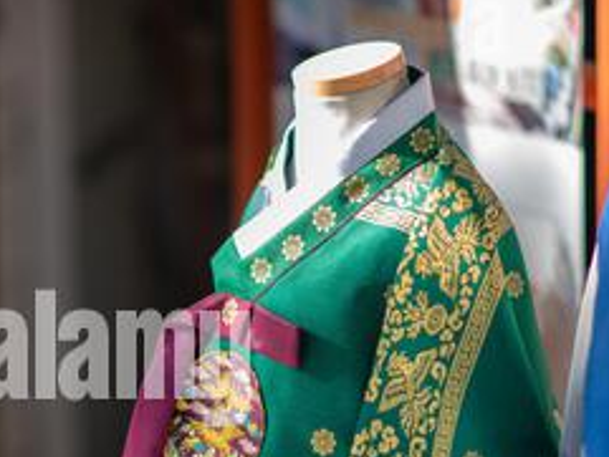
> Quick question, how long is the white mannequin neck at pixel 339,104? (Unit: meters)
Approximately 0.13 m.
> Tell me how far into the scene the white mannequin neck at pixel 339,104 sits, measured from the camera. (Unit: meters)
Approximately 1.89 m.
